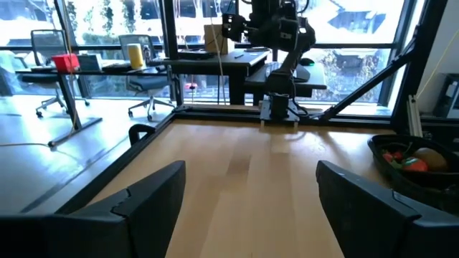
image from the wrist: is it up or down to get on the black tray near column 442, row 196
Answer: Down.
Work out how far left or right the black tray is from the claw.
Answer: 337 mm right.
I need the approach-axis distance from the fingertips to the black tray.
Answer: About 225 mm.
